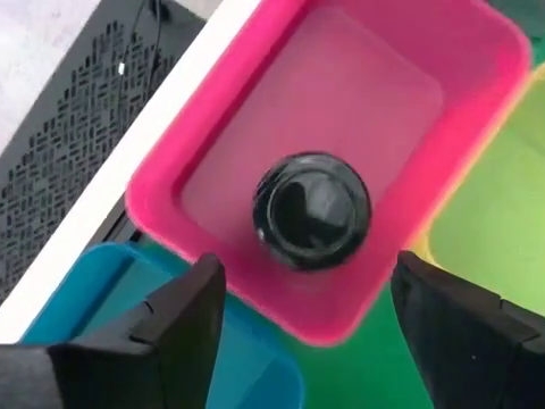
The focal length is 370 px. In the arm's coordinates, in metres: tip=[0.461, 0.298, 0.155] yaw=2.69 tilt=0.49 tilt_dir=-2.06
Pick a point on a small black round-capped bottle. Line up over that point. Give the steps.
Small black round-capped bottle: at (312, 213)
Going straight down, the gripper lands at: (300, 269)
Error right in the image ≈ 0.004 m
Error up in the image ≈ 0.021 m
Image right, in the arm's axes = (cos(yaw), sin(yaw)) = (cos(2.69), sin(2.69)) = (-0.900, 0.436)
Image up, in the arm's axes = (-sin(yaw), cos(yaw)) = (-0.436, -0.900)
Move = error right · image right + error up · image up = 0.004 · (-0.900, 0.436) + 0.021 · (-0.436, -0.900) = (-0.013, -0.017) m
Target = tip + move = (0.461, 0.298) + (-0.013, -0.017) = (0.448, 0.281) m
Length of the move = √((-0.013)² + (-0.017)²) = 0.021 m
Lined up already (within 0.02 m)? 0.021 ≥ 0.02, so no
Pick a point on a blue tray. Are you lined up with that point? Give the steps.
Blue tray: at (94, 298)
Going straight down, the gripper lands at: (300, 269)
Error right in the image ≈ -0.118 m
Error up in the image ≈ -0.018 m
Image right, in the arm's axes = (cos(yaw), sin(yaw)) = (cos(2.69), sin(2.69)) = (-0.900, 0.436)
Image up, in the arm's axes = (-sin(yaw), cos(yaw)) = (-0.436, -0.900)
Move = error right · image right + error up · image up = -0.118 · (-0.900, 0.436) + (-0.018) · (-0.436, -0.900) = (0.114, -0.035) m
Target = tip + move = (0.461, 0.298) + (0.114, -0.035) = (0.575, 0.263) m
Length of the move = √(0.114² + (-0.035)²) = 0.119 m
Lined up (within 0.02 m)? 0.119 ≥ 0.02, so no
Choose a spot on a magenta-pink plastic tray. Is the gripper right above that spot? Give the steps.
Magenta-pink plastic tray: at (204, 183)
Going straight down, the gripper lands at: (300, 269)
Error right in the image ≈ -0.052 m
Error up in the image ≈ 0.053 m
Image right, in the arm's axes = (cos(yaw), sin(yaw)) = (cos(2.69), sin(2.69)) = (-0.900, 0.436)
Image up, in the arm's axes = (-sin(yaw), cos(yaw)) = (-0.436, -0.900)
Move = error right · image right + error up · image up = -0.052 · (-0.900, 0.436) + 0.053 · (-0.436, -0.900) = (0.024, -0.070) m
Target = tip + move = (0.461, 0.298) + (0.024, -0.070) = (0.485, 0.228) m
Length of the move = √(0.024² + (-0.070)²) = 0.074 m
Lined up (within 0.02 m)? 0.074 ≥ 0.02, so no
